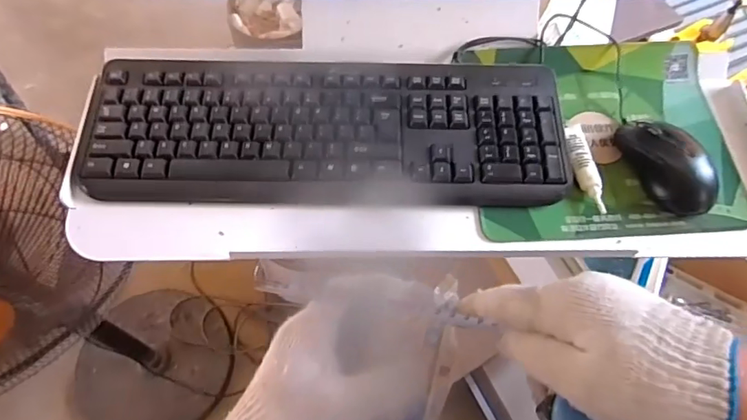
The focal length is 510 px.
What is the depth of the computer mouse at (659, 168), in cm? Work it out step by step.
Edges: (641, 120), (701, 214)
Real span ≈ 10.3 cm
Apparent span = √((701 - 641)² + (214 - 120)²) = 112 px
Distance from the camera = focal length × real span / apparent span = 510 × 10.3 / 112 = 46.9 cm
